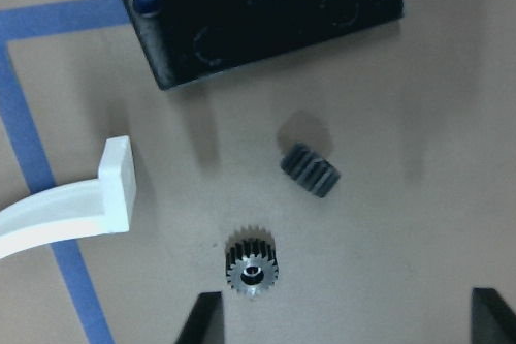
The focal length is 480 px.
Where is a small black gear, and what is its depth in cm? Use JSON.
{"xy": [251, 264], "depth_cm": 19.7}
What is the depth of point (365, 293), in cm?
22.5
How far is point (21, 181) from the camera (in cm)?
17.4
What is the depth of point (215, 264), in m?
0.203
